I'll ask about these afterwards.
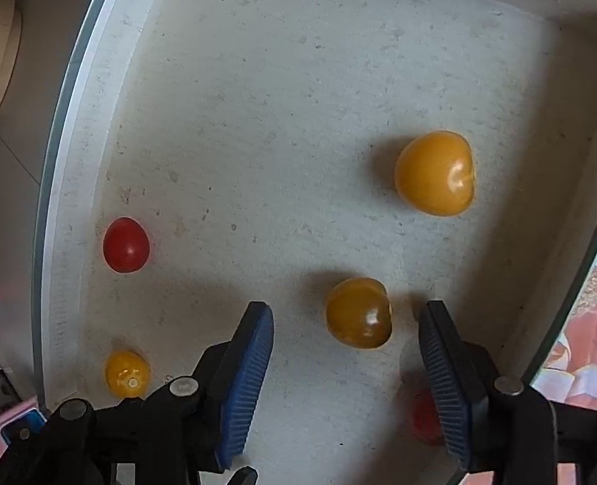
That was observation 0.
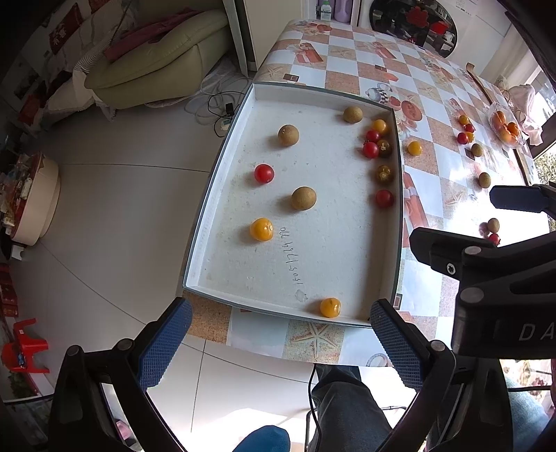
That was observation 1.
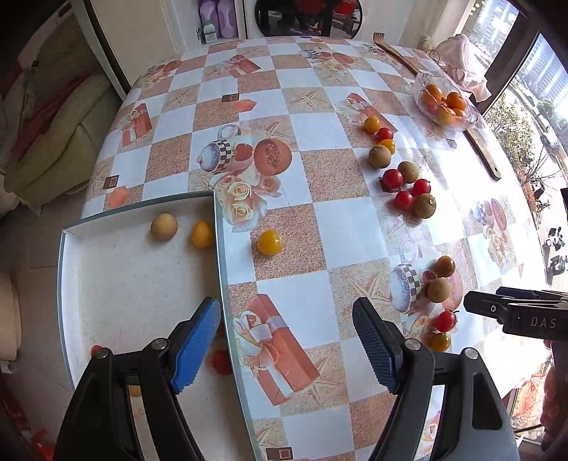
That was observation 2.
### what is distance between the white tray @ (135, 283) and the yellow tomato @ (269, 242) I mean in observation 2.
14.4 cm

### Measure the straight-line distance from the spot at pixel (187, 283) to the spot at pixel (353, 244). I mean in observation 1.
18.3 cm

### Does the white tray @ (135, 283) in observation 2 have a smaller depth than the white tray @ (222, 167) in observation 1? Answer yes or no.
yes

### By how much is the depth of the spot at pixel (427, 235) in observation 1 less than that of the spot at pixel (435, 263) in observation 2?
11.0 cm

